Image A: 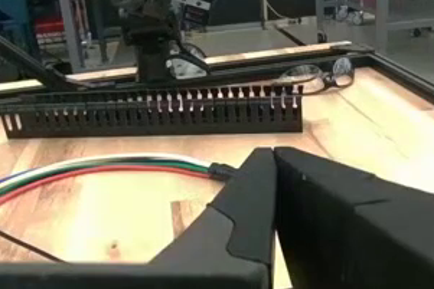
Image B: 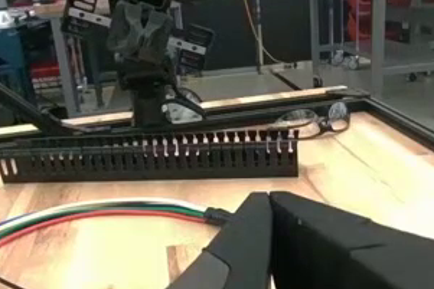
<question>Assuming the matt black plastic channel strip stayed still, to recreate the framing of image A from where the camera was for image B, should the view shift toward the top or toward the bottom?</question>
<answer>toward the bottom</answer>
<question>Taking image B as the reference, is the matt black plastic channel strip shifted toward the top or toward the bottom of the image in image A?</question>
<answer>toward the top</answer>
